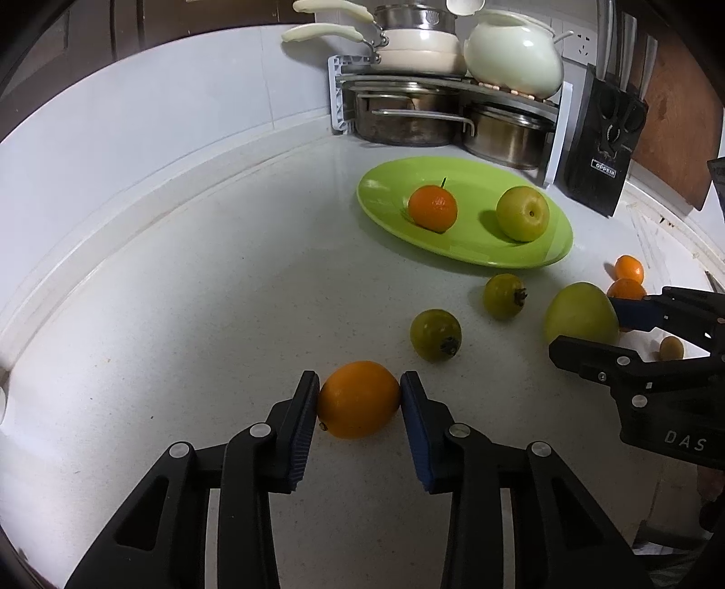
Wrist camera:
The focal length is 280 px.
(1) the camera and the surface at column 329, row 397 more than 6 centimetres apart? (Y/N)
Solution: Y.
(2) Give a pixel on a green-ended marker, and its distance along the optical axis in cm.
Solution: Green-ended marker not found.
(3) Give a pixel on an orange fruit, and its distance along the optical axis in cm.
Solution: column 358, row 399, 10.4 centimetres
